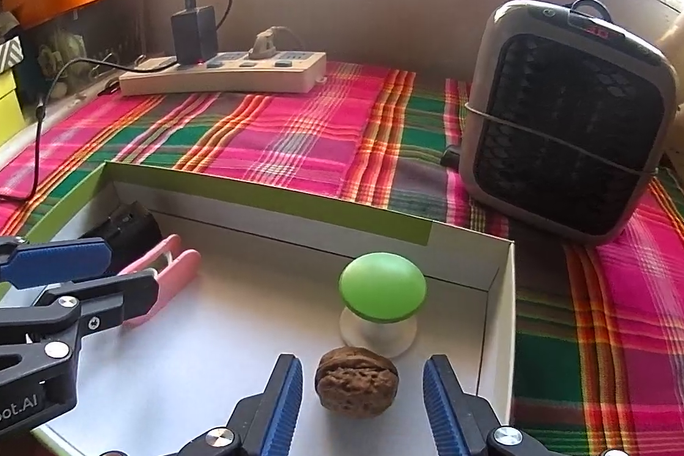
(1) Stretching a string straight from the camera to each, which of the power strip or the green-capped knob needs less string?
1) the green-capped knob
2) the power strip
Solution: 1)
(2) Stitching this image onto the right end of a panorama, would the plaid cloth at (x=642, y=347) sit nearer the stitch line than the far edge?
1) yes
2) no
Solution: 2)
